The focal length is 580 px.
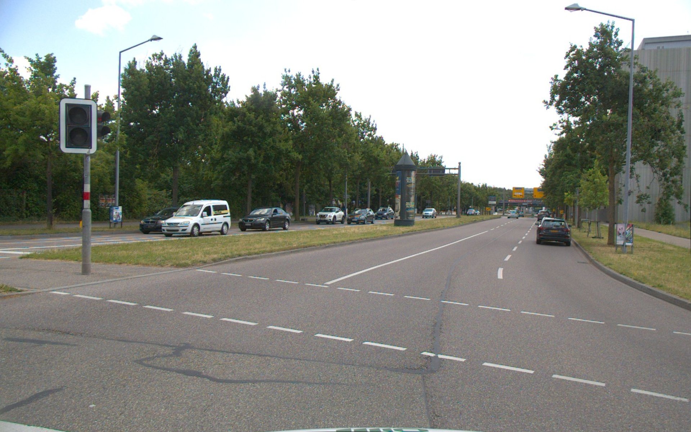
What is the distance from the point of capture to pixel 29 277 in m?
10.4

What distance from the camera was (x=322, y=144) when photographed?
53.2 meters

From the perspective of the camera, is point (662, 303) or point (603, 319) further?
point (662, 303)

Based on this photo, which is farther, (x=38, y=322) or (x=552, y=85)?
(x=552, y=85)

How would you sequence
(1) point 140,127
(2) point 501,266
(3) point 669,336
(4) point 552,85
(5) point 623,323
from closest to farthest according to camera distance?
(3) point 669,336
(5) point 623,323
(2) point 501,266
(4) point 552,85
(1) point 140,127

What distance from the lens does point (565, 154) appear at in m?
56.3

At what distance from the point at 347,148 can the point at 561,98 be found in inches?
1197

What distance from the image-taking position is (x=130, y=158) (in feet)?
116

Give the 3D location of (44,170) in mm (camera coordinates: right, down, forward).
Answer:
(-16009, -2114, 30297)

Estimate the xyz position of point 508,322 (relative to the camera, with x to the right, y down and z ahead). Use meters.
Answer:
(2.28, 1.52, 8.42)

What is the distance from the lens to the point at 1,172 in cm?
3237

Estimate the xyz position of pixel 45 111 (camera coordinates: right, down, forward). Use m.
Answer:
(-13.47, -4.25, 25.63)

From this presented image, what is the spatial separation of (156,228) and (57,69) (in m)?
8.85

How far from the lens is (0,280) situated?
32.4 feet

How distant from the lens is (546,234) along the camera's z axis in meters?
30.8

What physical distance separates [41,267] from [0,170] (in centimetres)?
2505

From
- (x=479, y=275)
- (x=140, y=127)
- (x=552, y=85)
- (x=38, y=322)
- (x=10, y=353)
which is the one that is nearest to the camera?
(x=10, y=353)

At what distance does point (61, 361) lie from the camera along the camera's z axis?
17.3 feet

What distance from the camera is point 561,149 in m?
57.0

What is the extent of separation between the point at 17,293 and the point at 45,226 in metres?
21.9

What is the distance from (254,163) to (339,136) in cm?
943

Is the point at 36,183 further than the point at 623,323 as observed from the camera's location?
Yes

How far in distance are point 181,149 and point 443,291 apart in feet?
90.3
